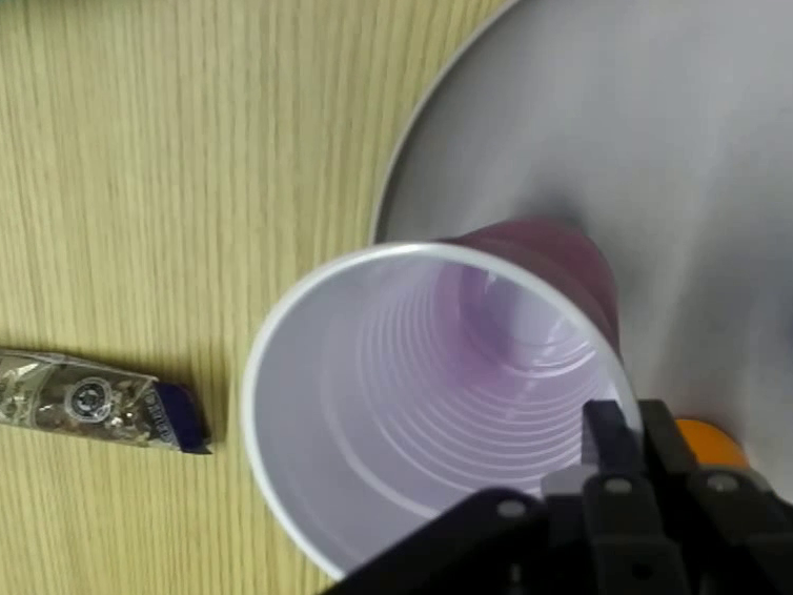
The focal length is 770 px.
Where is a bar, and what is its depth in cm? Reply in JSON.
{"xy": [23, 391], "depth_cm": 32.8}
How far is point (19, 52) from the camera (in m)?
0.287
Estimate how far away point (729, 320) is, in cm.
30.0
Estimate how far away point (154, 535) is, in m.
0.378
